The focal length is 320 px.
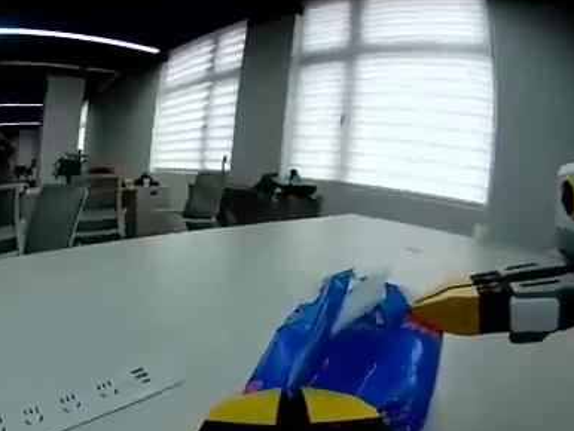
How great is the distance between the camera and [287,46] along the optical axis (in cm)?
274.5

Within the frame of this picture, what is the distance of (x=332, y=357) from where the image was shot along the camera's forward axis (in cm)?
12.6

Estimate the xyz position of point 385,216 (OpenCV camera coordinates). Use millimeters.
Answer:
(692, -1, 2141)

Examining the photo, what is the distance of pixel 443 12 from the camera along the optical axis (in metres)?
1.775

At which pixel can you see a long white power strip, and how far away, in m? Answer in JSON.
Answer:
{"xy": [51, 404], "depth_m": 0.188}

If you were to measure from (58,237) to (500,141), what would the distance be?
7.325 ft

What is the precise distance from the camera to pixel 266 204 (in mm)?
2325

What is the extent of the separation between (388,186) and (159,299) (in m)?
1.972

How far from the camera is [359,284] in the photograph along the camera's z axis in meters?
0.163

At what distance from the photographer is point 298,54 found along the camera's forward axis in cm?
269.1

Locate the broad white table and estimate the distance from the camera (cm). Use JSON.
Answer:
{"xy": [51, 312], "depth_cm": 35.5}

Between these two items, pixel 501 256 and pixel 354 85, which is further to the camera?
pixel 354 85

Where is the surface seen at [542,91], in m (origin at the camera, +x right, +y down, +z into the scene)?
(1.556, -0.823, 1.363)

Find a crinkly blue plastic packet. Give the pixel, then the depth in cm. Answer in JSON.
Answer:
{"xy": [353, 350], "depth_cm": 13.0}

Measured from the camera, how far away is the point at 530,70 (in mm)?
1398

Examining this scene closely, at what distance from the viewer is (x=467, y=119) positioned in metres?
1.773

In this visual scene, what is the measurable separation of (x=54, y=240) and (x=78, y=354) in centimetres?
64.4

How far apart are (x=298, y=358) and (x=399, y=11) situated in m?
2.693

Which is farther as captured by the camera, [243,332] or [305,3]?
[305,3]

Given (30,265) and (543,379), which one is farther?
(30,265)
